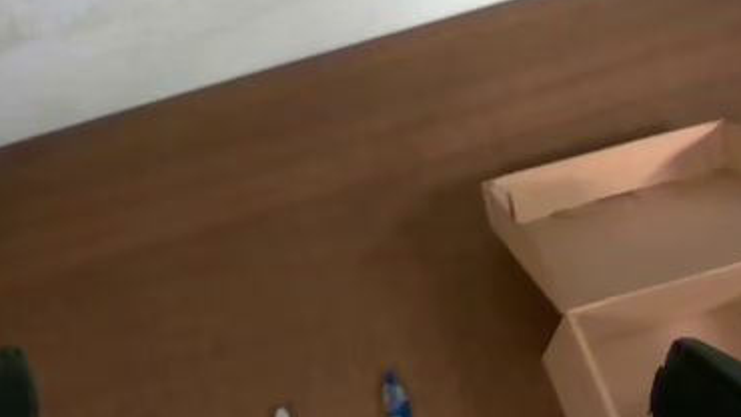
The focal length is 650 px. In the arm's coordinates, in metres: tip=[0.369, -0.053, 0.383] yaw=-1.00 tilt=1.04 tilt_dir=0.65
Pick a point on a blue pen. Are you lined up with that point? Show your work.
Blue pen: at (395, 395)
Spot straight below the gripper: below the picture
Error right in the picture: about -0.016 m
Error up in the picture: about 0.082 m
Picture right, in the arm's axes = (cos(yaw), sin(yaw)) = (cos(-1.00), sin(-1.00)) = (0.540, -0.841)
Picture up, in the arm's axes = (-sin(yaw), cos(yaw)) = (0.841, 0.540)
Move = error right * picture right + error up * picture up = -0.016 * (0.540, -0.841) + 0.082 * (0.841, 0.540) = (0.060, 0.058) m
New position = tip + move = (0.369, -0.053) + (0.060, 0.058) = (0.429, 0.005) m
Length of the move = sqrt(0.060^2 + 0.058^2) = 0.083 m
Lined up (within 0.02 m)? 0.083 >= 0.02, so no
